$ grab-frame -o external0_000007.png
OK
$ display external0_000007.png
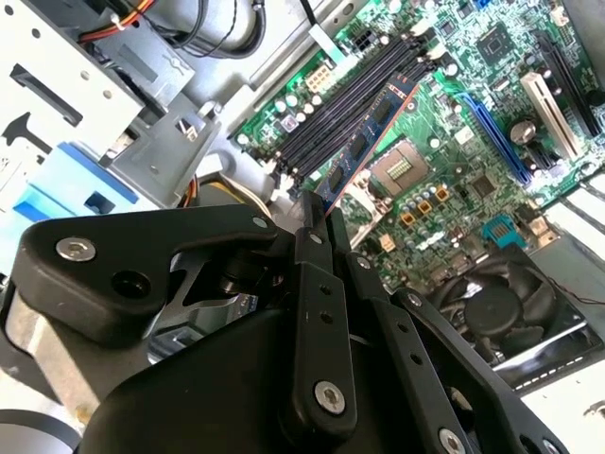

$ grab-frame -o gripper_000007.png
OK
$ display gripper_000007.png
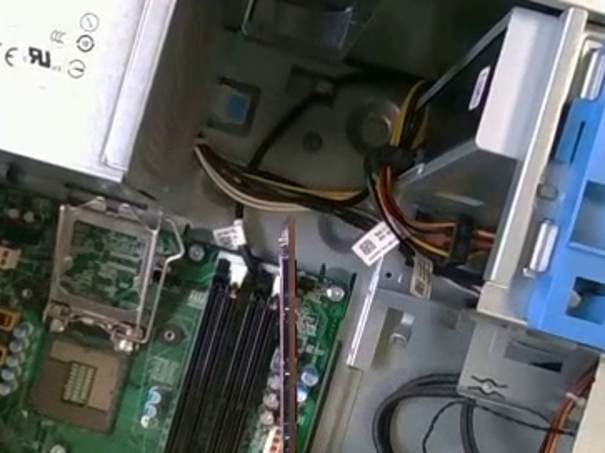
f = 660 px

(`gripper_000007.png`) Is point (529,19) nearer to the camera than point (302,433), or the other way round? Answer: Point (529,19).
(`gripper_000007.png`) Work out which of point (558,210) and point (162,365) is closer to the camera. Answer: Point (558,210).
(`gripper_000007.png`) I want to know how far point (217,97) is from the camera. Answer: Approx. 339 millimetres.
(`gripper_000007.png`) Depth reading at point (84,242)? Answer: Approx. 319 millimetres.
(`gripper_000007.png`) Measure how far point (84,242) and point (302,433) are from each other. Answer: Approx. 145 millimetres.
